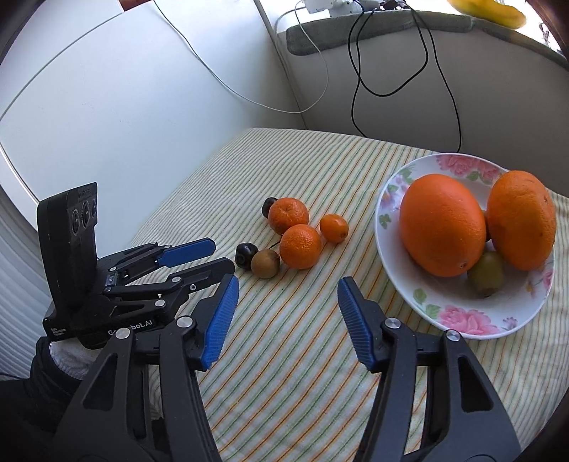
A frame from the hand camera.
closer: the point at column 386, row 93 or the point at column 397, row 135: The point at column 386, row 93
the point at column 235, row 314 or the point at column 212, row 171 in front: The point at column 235, row 314
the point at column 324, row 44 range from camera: 35.2 cm
